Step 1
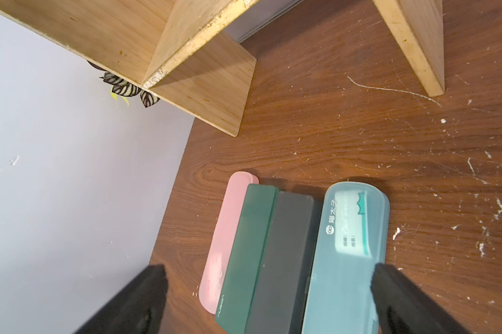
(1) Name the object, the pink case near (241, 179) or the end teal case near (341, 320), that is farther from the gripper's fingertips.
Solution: the pink case
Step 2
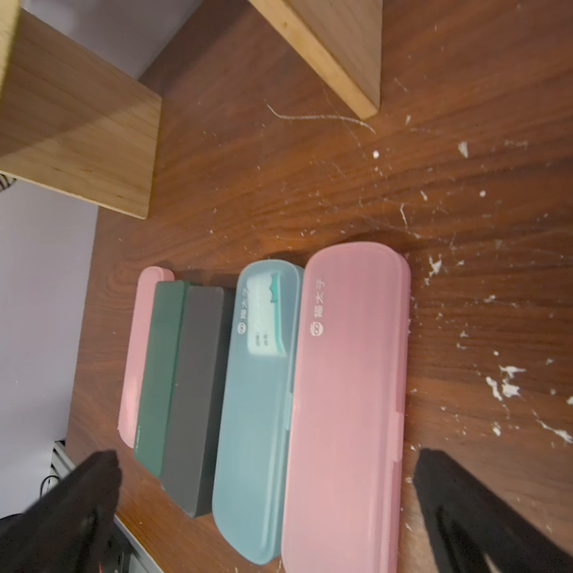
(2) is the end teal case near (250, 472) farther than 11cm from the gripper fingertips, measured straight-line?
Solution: yes
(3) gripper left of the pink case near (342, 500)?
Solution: yes
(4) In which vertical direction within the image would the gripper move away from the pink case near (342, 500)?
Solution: up
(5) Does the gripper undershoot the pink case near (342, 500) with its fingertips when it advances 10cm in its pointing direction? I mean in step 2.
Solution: no
